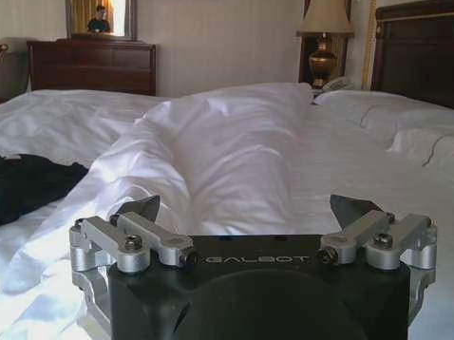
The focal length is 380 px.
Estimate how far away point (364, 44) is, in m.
2.669
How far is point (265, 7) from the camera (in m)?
3.998
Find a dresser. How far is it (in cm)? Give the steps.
Location: (84, 64)
Endpoints: (29, 62), (155, 68)
Apparent size = sqrt((155 - 29)^2 + (68 - 62)^2) = 126 px
Physical size ≈ 113.8 cm
Depth = focal length * physical size / apparent size = 380 * 113.8 / 126 = 343.2 cm
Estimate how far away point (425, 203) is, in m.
0.901
